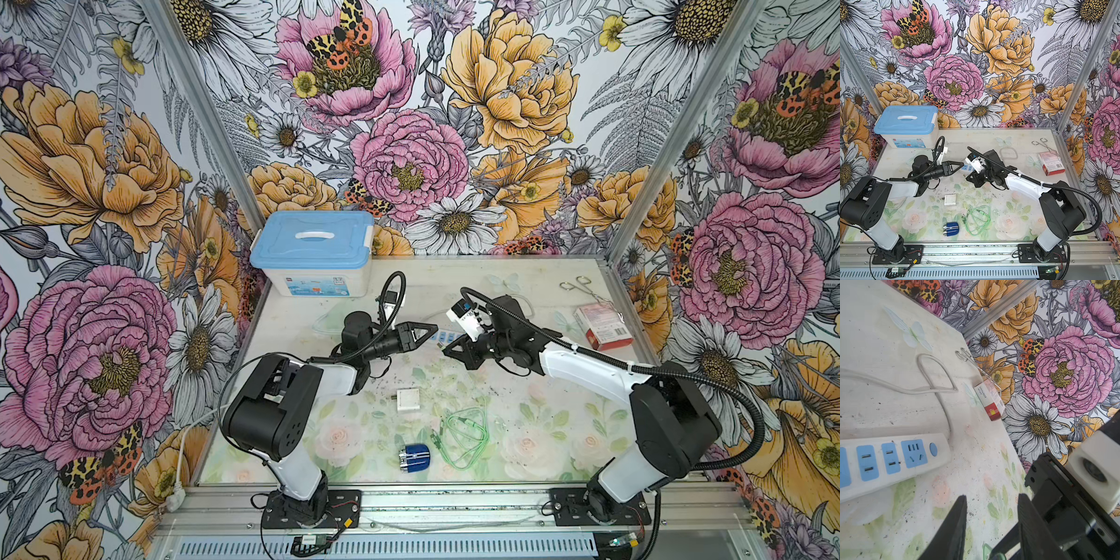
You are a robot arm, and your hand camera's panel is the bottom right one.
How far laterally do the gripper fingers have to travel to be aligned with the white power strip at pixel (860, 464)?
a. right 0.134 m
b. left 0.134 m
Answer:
b. left 0.134 m
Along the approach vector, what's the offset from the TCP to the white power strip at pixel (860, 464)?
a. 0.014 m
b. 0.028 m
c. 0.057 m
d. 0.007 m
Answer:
c. 0.057 m
